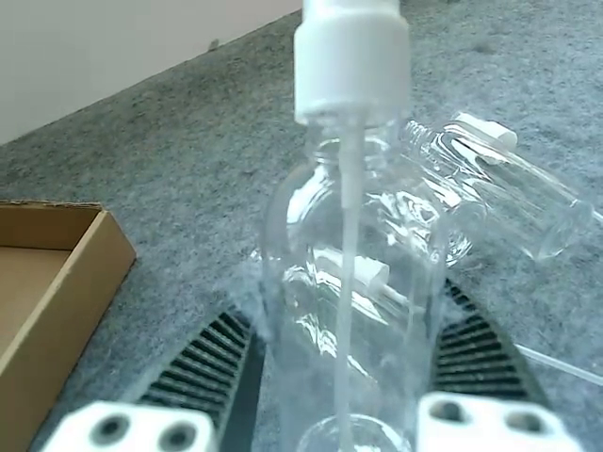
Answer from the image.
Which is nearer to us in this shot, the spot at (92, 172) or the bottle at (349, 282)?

the bottle at (349, 282)

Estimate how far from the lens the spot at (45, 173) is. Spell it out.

three hundred forty-six millimetres

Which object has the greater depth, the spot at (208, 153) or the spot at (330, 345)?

the spot at (208, 153)

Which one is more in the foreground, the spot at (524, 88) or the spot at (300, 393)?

the spot at (300, 393)

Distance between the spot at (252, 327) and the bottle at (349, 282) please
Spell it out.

twenty-eight millimetres

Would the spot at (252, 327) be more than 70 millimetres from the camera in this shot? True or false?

true

